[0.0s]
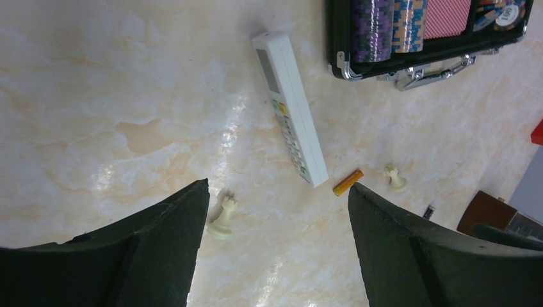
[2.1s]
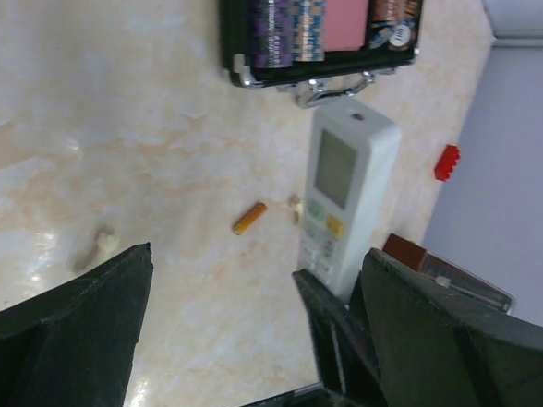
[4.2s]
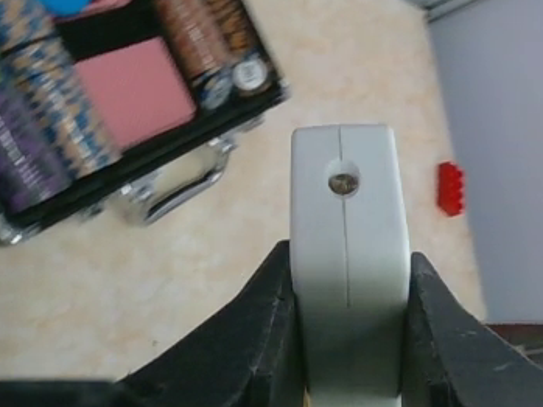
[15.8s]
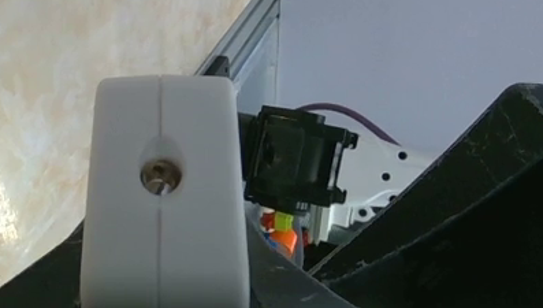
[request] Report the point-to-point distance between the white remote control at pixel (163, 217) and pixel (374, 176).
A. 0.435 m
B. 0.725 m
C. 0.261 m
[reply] A.
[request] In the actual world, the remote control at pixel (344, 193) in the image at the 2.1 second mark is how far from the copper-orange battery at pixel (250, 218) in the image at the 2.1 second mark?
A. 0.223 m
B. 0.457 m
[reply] A.
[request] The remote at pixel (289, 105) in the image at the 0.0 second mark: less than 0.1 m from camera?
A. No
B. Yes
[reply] A.
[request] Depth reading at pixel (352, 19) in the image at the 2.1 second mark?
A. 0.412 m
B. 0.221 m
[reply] A.
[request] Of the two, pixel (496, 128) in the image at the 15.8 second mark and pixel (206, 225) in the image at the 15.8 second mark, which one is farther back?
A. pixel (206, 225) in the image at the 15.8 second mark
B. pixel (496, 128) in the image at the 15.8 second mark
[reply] B.
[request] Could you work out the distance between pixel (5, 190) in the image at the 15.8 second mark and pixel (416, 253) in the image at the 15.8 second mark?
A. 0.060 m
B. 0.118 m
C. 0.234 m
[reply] C.
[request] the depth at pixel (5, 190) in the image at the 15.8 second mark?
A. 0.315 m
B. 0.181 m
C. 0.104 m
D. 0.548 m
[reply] A.
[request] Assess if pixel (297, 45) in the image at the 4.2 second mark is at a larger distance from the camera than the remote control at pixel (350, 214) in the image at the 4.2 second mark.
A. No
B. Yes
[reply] B.
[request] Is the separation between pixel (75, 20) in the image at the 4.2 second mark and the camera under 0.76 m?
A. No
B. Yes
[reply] B.
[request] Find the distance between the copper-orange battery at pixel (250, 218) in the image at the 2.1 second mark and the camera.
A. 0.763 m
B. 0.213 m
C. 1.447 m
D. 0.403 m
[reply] D.
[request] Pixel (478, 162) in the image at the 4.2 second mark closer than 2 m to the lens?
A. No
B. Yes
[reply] B.
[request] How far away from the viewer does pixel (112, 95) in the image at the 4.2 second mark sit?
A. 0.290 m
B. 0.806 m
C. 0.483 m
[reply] C.
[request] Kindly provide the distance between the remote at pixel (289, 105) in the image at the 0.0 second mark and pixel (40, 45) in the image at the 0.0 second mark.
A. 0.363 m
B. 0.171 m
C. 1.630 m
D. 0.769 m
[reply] B.
